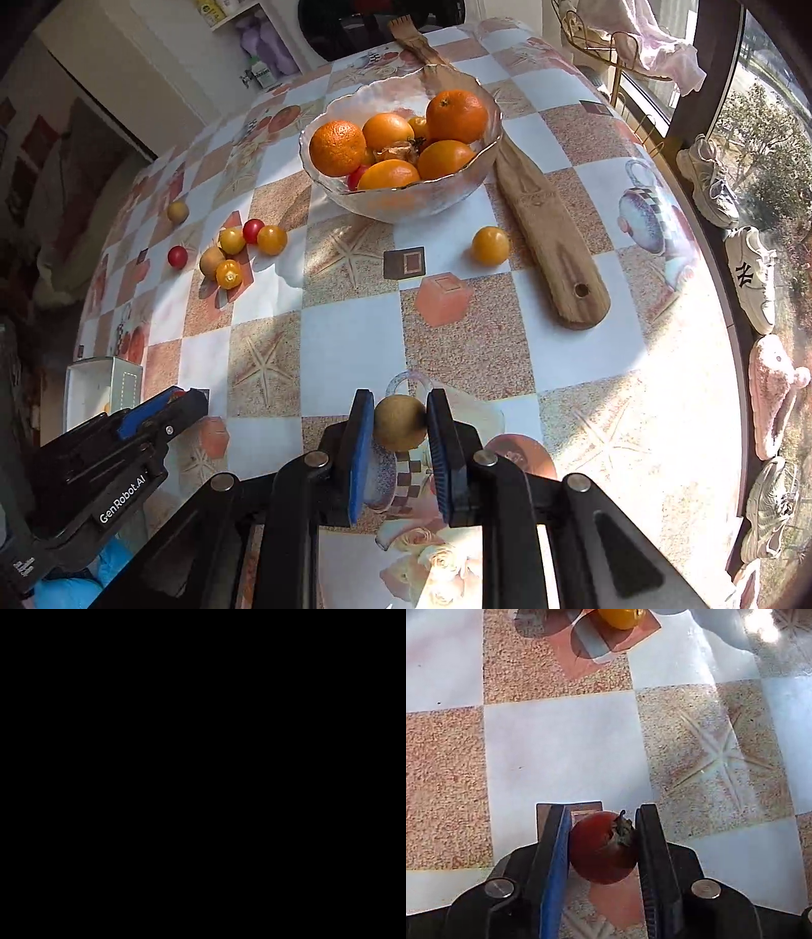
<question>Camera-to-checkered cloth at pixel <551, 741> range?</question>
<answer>152mm</answer>
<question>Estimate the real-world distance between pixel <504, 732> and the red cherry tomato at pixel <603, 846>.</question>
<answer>67mm</answer>
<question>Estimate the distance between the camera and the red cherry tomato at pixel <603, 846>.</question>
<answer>113mm</answer>
